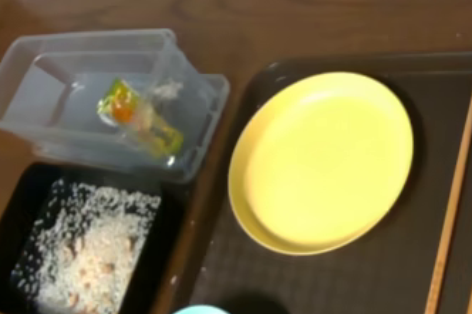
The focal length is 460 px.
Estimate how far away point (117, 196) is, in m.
0.562
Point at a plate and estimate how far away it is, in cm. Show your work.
Pixel: (323, 151)
Edge pixels: (249, 235), (392, 92)
Size in pixels = sqrt((392 - 249)^2 + (235 - 92)^2) = 202 px
Real size: about 18.5 cm
Depth = focal length * real size / size in pixels = 460 * 18.5 / 202 = 42.1 cm
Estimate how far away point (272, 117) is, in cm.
47.8
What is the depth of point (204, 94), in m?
0.533
